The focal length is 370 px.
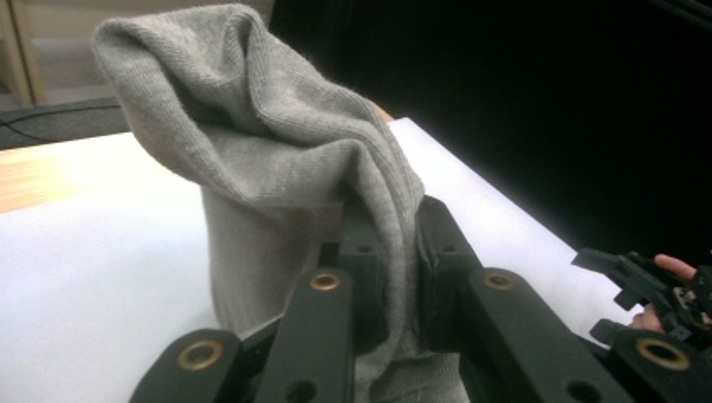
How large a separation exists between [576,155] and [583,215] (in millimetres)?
197

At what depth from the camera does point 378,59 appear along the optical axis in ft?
4.621

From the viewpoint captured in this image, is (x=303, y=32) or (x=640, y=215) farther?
(x=303, y=32)

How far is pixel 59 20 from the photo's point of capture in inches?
45.01

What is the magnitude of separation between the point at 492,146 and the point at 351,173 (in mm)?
1260

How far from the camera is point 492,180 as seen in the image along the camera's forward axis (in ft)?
4.227

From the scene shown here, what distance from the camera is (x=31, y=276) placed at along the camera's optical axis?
0.267 meters

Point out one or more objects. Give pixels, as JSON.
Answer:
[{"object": "grey knitted garment", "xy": [277, 160]}]

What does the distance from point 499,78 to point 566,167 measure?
1.156ft

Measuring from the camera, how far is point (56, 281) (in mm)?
271

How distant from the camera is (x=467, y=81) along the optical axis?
123.5 centimetres

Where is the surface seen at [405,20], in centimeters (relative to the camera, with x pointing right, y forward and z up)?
(17.5, 129.8, 64.7)

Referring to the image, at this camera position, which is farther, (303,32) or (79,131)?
(303,32)

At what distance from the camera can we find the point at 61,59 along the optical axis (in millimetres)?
1245

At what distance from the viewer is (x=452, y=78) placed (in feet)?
4.141

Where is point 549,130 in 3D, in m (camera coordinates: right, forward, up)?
(0.601, 1.127, 0.223)

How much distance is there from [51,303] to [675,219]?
1.339m

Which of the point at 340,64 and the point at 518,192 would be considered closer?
the point at 518,192
